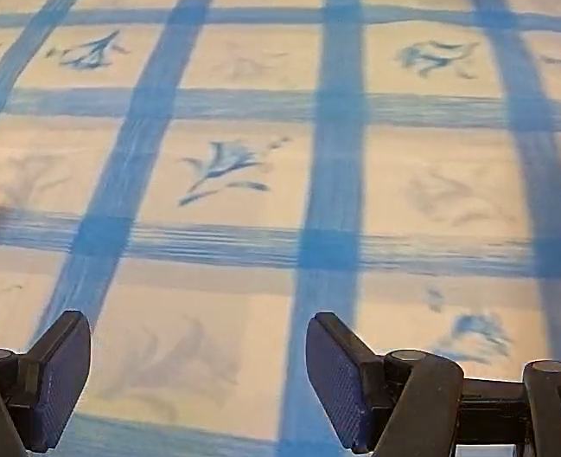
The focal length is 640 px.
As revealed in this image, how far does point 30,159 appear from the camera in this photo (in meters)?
0.365

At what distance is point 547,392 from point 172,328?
0.217 m

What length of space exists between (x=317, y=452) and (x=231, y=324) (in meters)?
0.072

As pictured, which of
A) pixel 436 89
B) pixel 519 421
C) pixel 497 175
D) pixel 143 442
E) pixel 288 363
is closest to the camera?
pixel 519 421

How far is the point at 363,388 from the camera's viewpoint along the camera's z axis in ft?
0.334

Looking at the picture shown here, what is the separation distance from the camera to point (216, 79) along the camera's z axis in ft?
1.338

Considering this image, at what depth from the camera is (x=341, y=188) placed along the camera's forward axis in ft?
1.114

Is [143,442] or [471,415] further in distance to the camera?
[143,442]

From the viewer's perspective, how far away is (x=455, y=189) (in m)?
0.334

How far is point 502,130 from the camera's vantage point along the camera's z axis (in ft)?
1.192

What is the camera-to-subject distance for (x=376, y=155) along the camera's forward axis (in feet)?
1.164

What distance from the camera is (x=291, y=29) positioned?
446mm

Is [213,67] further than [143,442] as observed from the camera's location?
Yes

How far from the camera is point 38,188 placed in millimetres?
349

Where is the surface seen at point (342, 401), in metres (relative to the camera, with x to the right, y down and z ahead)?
(0.011, 0.030, 0.109)

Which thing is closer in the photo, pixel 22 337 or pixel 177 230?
pixel 22 337

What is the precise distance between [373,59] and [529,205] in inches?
6.00

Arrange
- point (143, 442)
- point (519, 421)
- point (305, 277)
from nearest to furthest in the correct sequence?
point (519, 421) < point (143, 442) < point (305, 277)

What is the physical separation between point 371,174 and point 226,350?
0.128m

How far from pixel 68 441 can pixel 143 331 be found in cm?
6.1

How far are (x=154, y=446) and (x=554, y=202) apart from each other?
0.231 m

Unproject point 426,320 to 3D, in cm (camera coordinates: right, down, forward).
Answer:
(6.5, 4.1, 28.2)

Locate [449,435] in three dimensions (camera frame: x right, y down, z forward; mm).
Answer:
(22, 26, 77)
